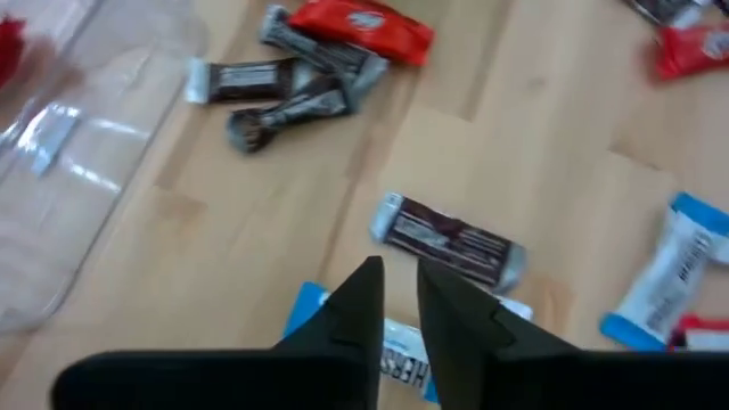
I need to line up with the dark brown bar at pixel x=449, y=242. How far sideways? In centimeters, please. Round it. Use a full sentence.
The horizontal offset in the image from the tool tip to the dark brown bar at pixel x=449, y=242 is 4 cm to the right.

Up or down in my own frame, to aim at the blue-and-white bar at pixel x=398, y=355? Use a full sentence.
To point right at the blue-and-white bar at pixel x=398, y=355, the image-frame shift for the gripper is down.

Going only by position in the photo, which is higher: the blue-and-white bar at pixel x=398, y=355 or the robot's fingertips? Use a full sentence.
The robot's fingertips are higher in the photo.

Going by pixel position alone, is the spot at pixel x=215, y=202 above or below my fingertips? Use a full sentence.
In the shot, the spot at pixel x=215, y=202 is above the fingertips.

